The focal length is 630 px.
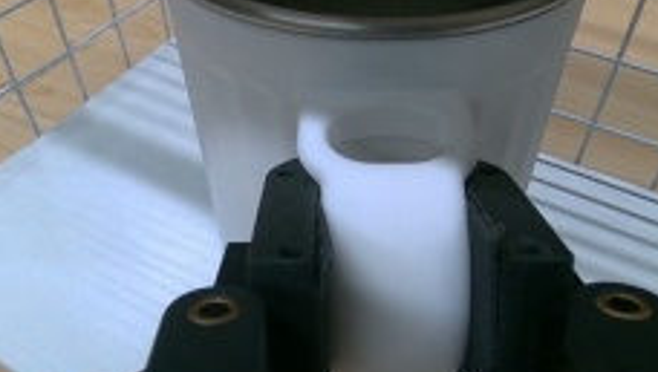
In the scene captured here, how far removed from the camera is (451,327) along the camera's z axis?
80 mm

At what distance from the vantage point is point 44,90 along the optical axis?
272mm

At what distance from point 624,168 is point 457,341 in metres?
0.181

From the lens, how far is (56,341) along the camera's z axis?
0.584 ft

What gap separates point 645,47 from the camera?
0.987ft

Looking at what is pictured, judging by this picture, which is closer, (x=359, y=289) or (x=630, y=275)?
(x=359, y=289)

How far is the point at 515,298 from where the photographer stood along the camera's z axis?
0.071m

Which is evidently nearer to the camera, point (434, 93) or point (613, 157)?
point (434, 93)

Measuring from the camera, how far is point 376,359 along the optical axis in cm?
8.2

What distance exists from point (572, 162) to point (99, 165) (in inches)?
6.91

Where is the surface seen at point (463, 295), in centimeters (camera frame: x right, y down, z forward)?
(1.7, 1.4, 8.0)

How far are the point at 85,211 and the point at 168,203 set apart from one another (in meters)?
0.028

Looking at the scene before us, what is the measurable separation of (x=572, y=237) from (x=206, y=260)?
0.116 m

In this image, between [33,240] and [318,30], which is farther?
[33,240]

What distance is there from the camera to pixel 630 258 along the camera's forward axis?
194 mm

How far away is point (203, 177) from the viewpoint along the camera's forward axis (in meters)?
0.221

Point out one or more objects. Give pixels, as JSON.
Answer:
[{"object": "white mug", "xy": [376, 62]}]

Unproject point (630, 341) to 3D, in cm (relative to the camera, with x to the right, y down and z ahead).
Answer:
(3.0, 1.5, 6.2)
